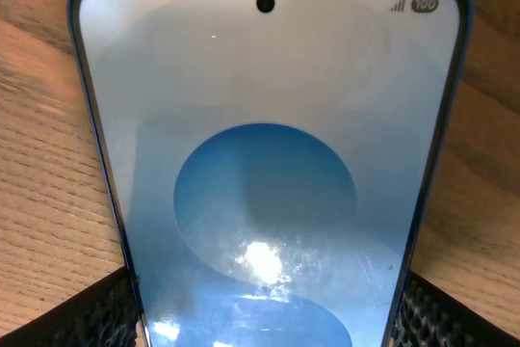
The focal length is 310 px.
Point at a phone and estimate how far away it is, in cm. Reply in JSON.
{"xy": [269, 101], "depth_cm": 6.5}
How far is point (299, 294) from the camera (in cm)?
8.6
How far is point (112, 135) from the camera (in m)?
0.069
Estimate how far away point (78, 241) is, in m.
0.091
